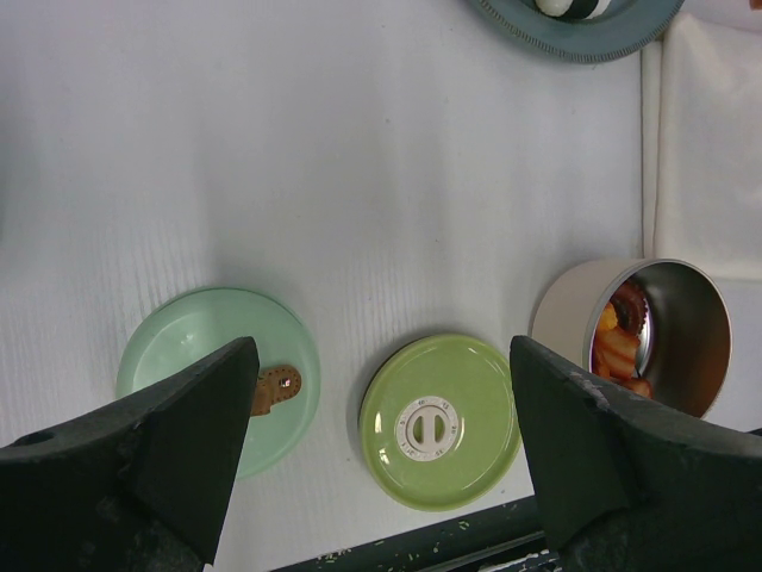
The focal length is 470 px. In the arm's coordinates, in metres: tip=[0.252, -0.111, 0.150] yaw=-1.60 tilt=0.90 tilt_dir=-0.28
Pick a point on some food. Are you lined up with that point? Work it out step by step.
Food: pixel (623, 316)
Spot straight below the gripper: (316, 313)
Error right in the picture: about 0.217 m
Error up in the picture: about -0.009 m
Picture right, in the arm's axes = (cos(yaw), sin(yaw)) = (cos(-1.60), sin(-1.60)) = (-0.029, -1.000)
Picture up, in the arm's axes = (-sin(yaw), cos(yaw)) = (1.000, -0.029)
Move = error right * picture right + error up * picture up = 0.217 * (-0.029, -1.000) + (-0.009) * (1.000, -0.029) = (-0.015, -0.217) m
Goal = tip + move = (0.252, -0.111) + (-0.015, -0.217) = (0.237, -0.328) m
Length of the move = sqrt((-0.015)^2 + (-0.217)^2) = 0.218 m
Lined up (within 0.02 m)? 0.218 >= 0.02, so no
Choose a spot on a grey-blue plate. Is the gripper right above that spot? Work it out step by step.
Grey-blue plate: pixel (631, 24)
Spot straight below the gripper: (316, 313)
Error right in the picture: about 0.217 m
Error up in the picture: about 0.195 m
Picture right, in the arm's axes = (cos(yaw), sin(yaw)) = (cos(-1.60), sin(-1.60)) = (-0.029, -1.000)
Picture up, in the arm's axes = (-sin(yaw), cos(yaw)) = (1.000, -0.029)
Move = error right * picture right + error up * picture up = 0.217 * (-0.029, -1.000) + 0.195 * (1.000, -0.029) = (0.189, -0.223) m
Goal = tip + move = (0.252, -0.111) + (0.189, -0.223) = (0.441, -0.334) m
Length of the move = sqrt(0.189^2 + (-0.223)^2) = 0.292 m
Lined up (within 0.02 m)? 0.292 >= 0.02, so no
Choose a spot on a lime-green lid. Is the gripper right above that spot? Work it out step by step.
Lime-green lid: pixel (437, 414)
Spot straight below the gripper: (316, 313)
Error right in the picture: about 0.076 m
Error up in the picture: about -0.067 m
Picture right, in the arm's axes = (cos(yaw), sin(yaw)) = (cos(-1.60), sin(-1.60)) = (-0.029, -1.000)
Picture up, in the arm's axes = (-sin(yaw), cos(yaw)) = (1.000, -0.029)
Move = error right * picture right + error up * picture up = 0.076 * (-0.029, -1.000) + (-0.067) * (1.000, -0.029) = (-0.069, -0.074) m
Goal = tip + move = (0.252, -0.111) + (-0.069, -0.074) = (0.183, -0.185) m
Length of the move = sqrt((-0.069)^2 + (-0.074)^2) = 0.101 m
Lined up (within 0.02 m)? 0.101 >= 0.02, so no
